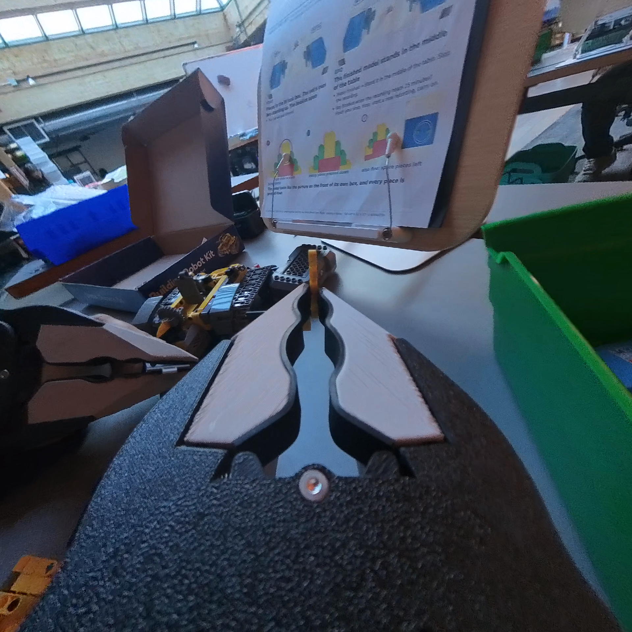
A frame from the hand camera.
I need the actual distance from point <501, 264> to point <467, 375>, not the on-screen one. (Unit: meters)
0.094 metres
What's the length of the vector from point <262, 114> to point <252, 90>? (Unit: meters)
3.029 metres
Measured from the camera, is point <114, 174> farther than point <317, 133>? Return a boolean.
true
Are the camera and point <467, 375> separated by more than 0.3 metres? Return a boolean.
false
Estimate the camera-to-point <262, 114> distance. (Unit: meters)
0.384 metres
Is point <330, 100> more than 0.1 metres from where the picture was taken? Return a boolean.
true
